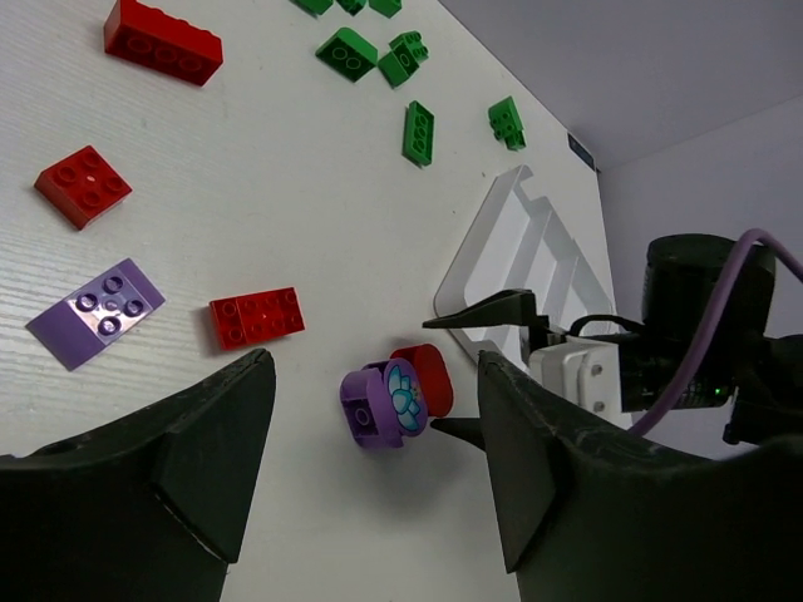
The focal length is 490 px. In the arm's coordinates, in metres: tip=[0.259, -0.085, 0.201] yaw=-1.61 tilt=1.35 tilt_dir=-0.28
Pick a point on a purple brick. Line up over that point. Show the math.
Purple brick: pixel (93, 316)
Going straight down, the gripper lands at: (135, 418)
Offset right in the picture ≈ -0.036 m
Offset up in the picture ≈ 0.047 m
Picture right, in the arm's axes = (cos(yaw), sin(yaw)) = (cos(-1.61), sin(-1.61)) = (-0.039, -0.999)
Picture up, in the arm's axes = (-sin(yaw), cos(yaw)) = (0.999, -0.039)
Move = offset right × picture right + offset up × picture up = -0.036 × (-0.039, -0.999) + 0.047 × (0.999, -0.039) = (0.048, 0.034) m
Goal = tip + move = (0.259, -0.085) + (0.048, 0.034) = (0.307, -0.051) m
Distance to move = √(0.048² + 0.034²) = 0.059 m
Already lined up (within 0.02 m)? 0.059 ≥ 0.02, so no
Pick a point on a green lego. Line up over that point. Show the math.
Green lego: pixel (346, 50)
Going straight down, the gripper lands at: (135, 418)
Offset right in the picture ≈ 0.107 m
Offset up in the picture ≈ 0.327 m
Picture right, in the arm's axes = (cos(yaw), sin(yaw)) = (cos(-1.61), sin(-1.61)) = (-0.039, -0.999)
Picture up, in the arm's axes = (-sin(yaw), cos(yaw)) = (0.999, -0.039)
Move = offset right × picture right + offset up × picture up = 0.107 × (-0.039, -0.999) + 0.327 × (0.999, -0.039) = (0.323, -0.120) m
Goal = tip + move = (0.259, -0.085) + (0.323, -0.120) = (0.582, -0.205) m
Distance to move = √(0.323² + (-0.120)²) = 0.345 m
Already lined up (within 0.02 m)? 0.345 ≥ 0.02, so no
